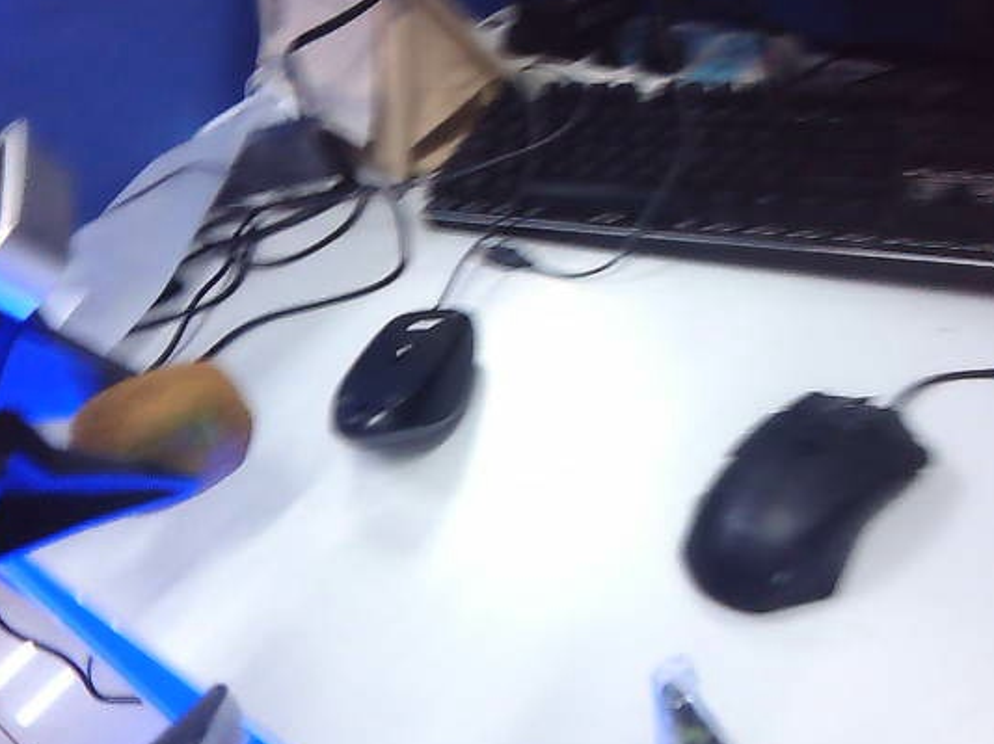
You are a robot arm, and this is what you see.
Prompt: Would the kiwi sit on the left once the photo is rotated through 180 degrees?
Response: no

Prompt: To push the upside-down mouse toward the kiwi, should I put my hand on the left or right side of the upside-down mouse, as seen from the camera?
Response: right

